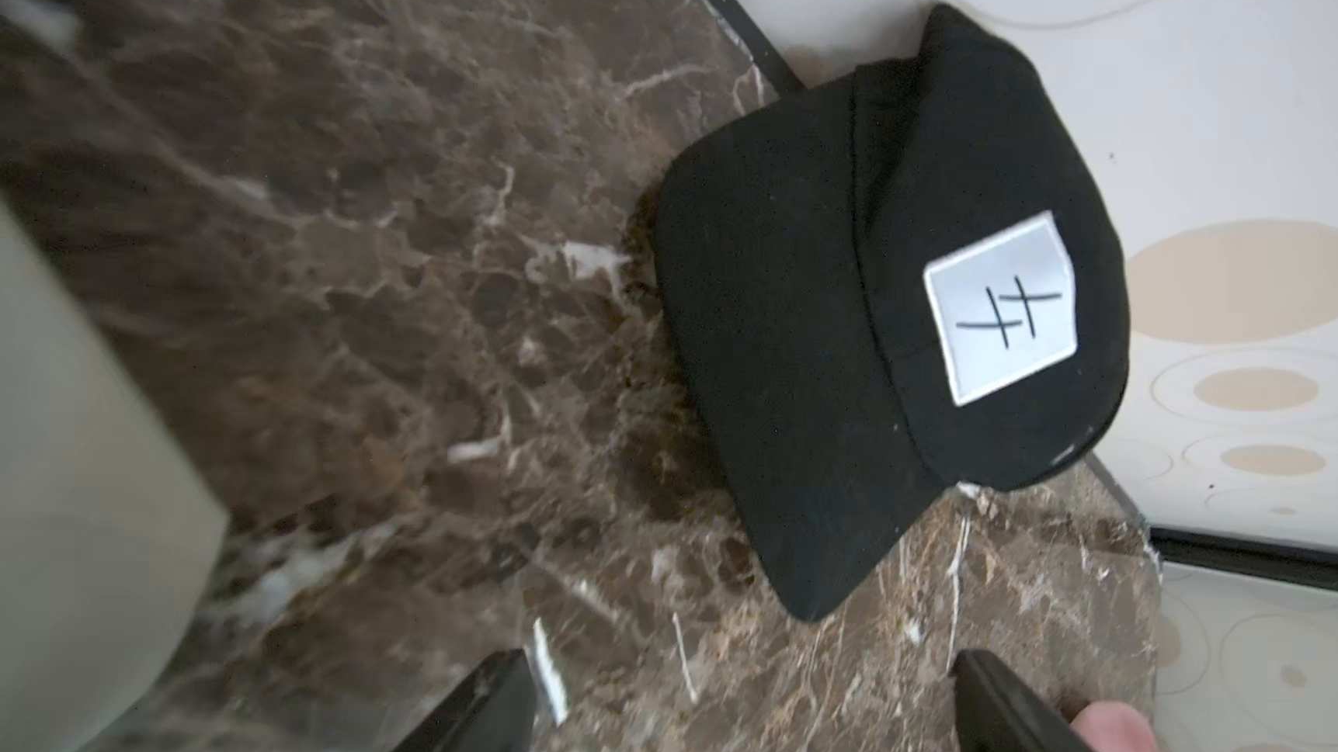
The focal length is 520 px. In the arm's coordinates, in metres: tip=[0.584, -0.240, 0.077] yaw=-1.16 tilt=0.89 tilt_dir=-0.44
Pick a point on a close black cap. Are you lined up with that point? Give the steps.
Close black cap: at (893, 256)
Going straight down, the gripper lands at: (589, 595)
Gap right in the picture ≈ 0.087 m
Gap up in the picture ≈ 0.094 m
Picture right, in the arm's axes = (cos(yaw), sin(yaw)) = (cos(-1.16), sin(-1.16)) = (0.399, -0.917)
Picture up, in the arm's axes = (-sin(yaw), cos(yaw)) = (0.917, 0.399)
Move = gap right · picture right + gap up · picture up = 0.087 · (0.399, -0.917) + 0.094 · (0.917, 0.399) = (0.121, -0.042) m
New position = tip + move = (0.584, -0.240) + (0.121, -0.042) = (0.705, -0.282) m
Distance to move = √(0.121² + (-0.042)²) = 0.128 m
Lined up (within 0.02 m)? 0.128 ≥ 0.02, so no
